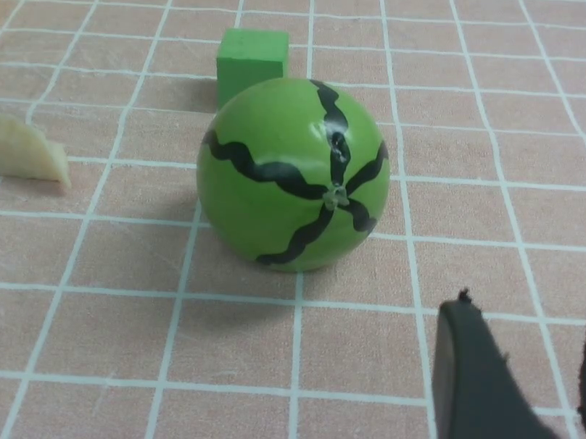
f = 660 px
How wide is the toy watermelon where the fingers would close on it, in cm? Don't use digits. seven centimetres
